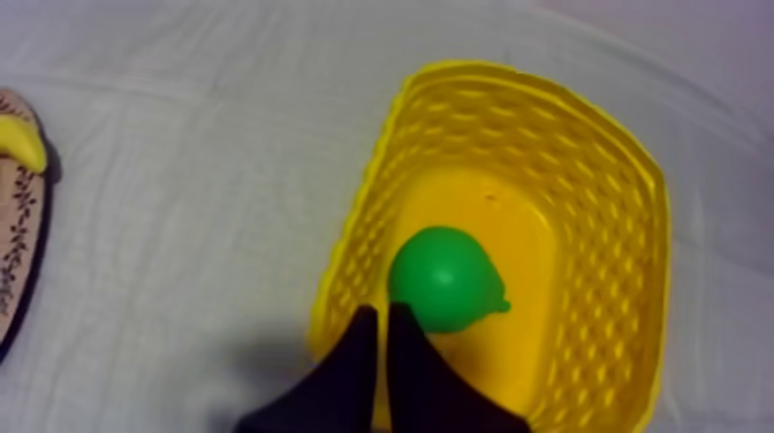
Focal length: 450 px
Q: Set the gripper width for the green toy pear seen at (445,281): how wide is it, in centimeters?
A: 6.0 cm
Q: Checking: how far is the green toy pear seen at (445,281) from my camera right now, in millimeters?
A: Around 242 mm.
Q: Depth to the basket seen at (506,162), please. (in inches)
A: 12.6 in.
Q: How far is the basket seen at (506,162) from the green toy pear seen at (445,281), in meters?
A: approx 0.120 m
